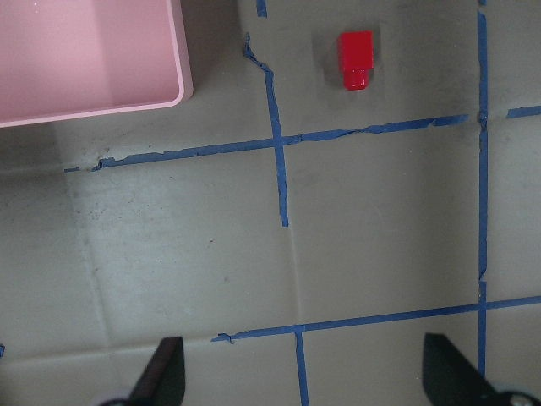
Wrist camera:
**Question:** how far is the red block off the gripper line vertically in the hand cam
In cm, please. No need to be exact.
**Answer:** 20 up

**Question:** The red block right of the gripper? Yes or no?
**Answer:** Yes.

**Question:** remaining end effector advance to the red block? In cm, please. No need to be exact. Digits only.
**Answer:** 26

